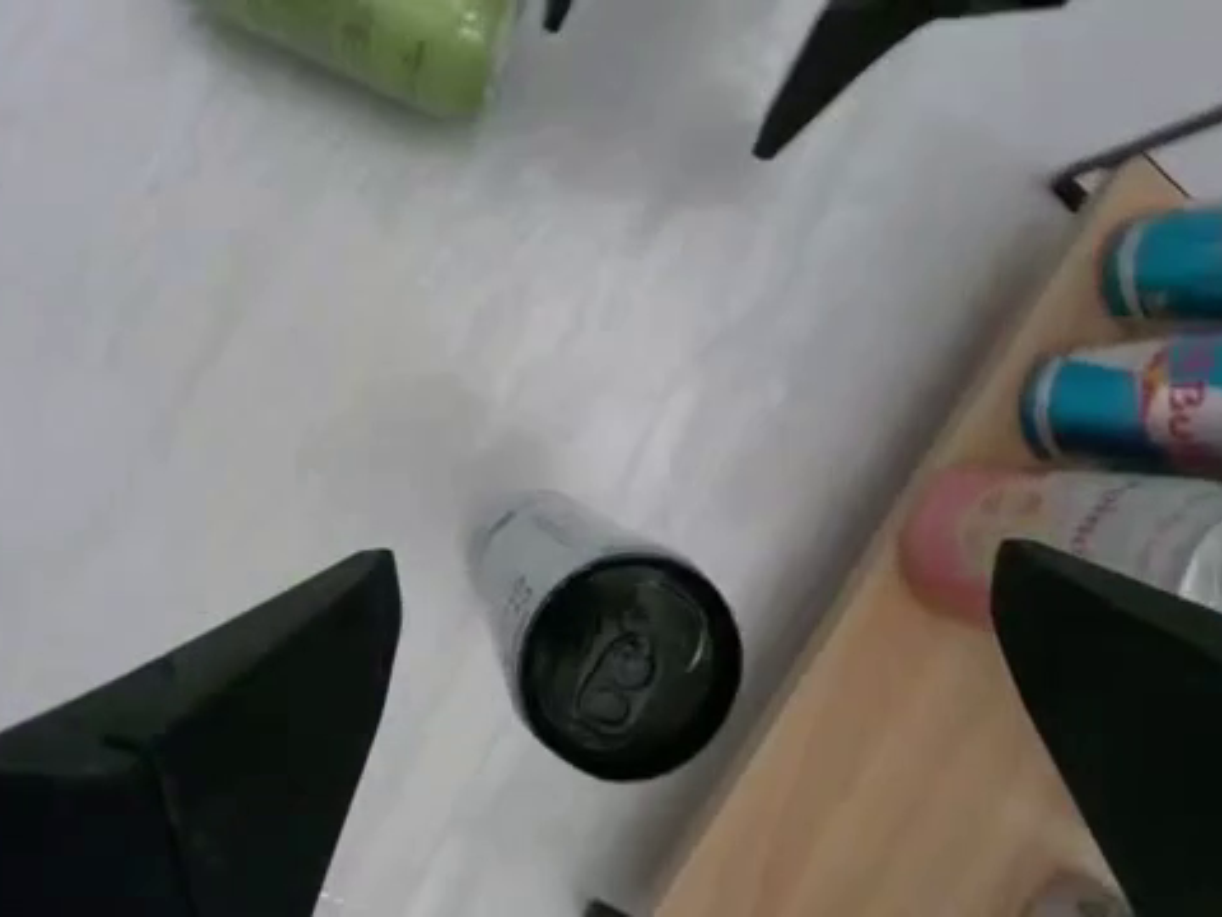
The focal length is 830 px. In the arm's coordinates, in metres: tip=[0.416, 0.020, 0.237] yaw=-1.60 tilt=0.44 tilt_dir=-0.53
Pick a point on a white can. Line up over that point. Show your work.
White can: pixel (617, 632)
Where the gripper would land: (504, 517)
Gap right in the picture ~ 0.011 m
Gap up in the picture ~ -0.021 m
Picture right, in the arm's axes = (cos(yaw), sin(yaw)) = (cos(-1.60), sin(-1.60)) = (-0.029, -1.000)
Picture up, in the arm's axes = (-sin(yaw), cos(yaw)) = (1.000, -0.029)
Move = gap right * picture right + gap up * picture up = 0.011 * (-0.029, -1.000) + (-0.021) * (1.000, -0.029) = (-0.021, -0.010) m
Goal = tip + move = (0.416, 0.020) + (-0.021, -0.010) = (0.395, 0.010) m
Distance to move = sqrt((-0.021)**2 + (-0.010)**2) = 0.023 m
Lined up before moving (within 0.02 m)? 0.023 >= 0.02, so no
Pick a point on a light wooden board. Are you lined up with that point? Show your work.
Light wooden board: pixel (894, 811)
Where the gripper would land: (504, 517)
Gap right in the picture ~ 0.161 m
Gap up in the picture ~ -0.122 m
Picture right, in the arm's axes = (cos(yaw), sin(yaw)) = (cos(-1.60), sin(-1.60)) = (-0.029, -1.000)
Picture up, in the arm's axes = (-sin(yaw), cos(yaw)) = (1.000, -0.029)
Move = gap right * picture right + gap up * picture up = 0.161 * (-0.029, -1.000) + (-0.122) * (1.000, -0.029) = (-0.127, -0.157) m
Goal = tip + move = (0.416, 0.020) + (-0.127, -0.157) = (0.289, -0.137) m
Distance to move = sqrt((-0.127)**2 + (-0.157)**2) = 0.202 m
Lined up (within 0.02 m)? 0.202 >= 0.02, so no
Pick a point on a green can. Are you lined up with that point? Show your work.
Green can: pixel (418, 49)
Where the gripper would land: (504, 517)
Gap right in the picture ~ -0.037 m
Gap up in the picture ~ 0.158 m
Picture right, in the arm's axes = (cos(yaw), sin(yaw)) = (cos(-1.60), sin(-1.60)) = (-0.029, -1.000)
Picture up, in the arm's axes = (-sin(yaw), cos(yaw)) = (1.000, -0.029)
Move = gap right * picture right + gap up * picture up = -0.037 * (-0.029, -1.000) + 0.158 * (1.000, -0.029) = (0.159, 0.032) m
Goal = tip + move = (0.416, 0.020) + (0.159, 0.032) = (0.575, 0.052) m
Distance to move = sqrt(0.159**2 + 0.032**2) = 0.162 m
Lined up (within 0.02 m)? 0.162 >= 0.02, so no
